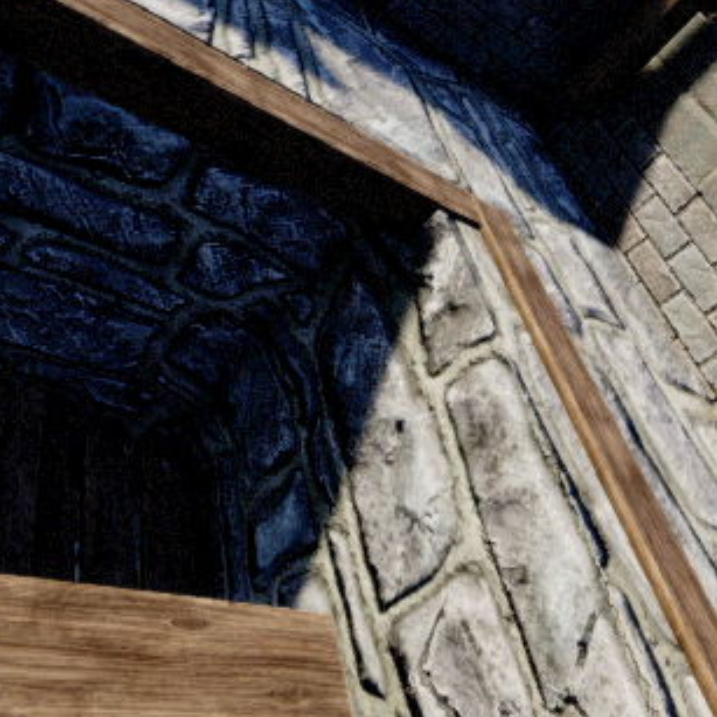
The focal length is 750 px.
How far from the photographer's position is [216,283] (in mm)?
3301

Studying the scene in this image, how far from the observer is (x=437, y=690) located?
2.24 meters

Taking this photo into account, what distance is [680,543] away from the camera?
232cm

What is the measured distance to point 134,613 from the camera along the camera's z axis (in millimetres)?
963

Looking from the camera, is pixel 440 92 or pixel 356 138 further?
pixel 440 92

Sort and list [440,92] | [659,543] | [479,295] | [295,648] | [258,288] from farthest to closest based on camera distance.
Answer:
[440,92]
[258,288]
[479,295]
[659,543]
[295,648]

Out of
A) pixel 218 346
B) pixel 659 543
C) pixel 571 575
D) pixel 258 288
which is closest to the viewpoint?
pixel 571 575

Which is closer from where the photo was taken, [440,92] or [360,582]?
[360,582]

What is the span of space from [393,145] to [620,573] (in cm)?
178

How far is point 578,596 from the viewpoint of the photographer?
1.97 m

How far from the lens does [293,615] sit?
1.13 meters

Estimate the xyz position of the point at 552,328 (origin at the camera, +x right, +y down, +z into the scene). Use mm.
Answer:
(672, -111, 2677)

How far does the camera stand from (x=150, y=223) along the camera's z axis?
297cm

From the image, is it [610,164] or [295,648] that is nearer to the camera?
[295,648]

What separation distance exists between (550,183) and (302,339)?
1760 mm

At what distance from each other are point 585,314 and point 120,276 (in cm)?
195

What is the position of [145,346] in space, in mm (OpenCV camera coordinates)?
(-1024, -60, 3511)

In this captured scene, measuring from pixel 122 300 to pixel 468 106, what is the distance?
2151mm

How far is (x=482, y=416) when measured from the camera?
240 centimetres

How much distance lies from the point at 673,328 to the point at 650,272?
1.13 ft

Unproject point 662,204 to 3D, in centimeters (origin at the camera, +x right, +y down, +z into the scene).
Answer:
(153, -79, 390)

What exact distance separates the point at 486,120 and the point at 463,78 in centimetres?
46

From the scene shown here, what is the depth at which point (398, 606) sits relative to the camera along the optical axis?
246 centimetres
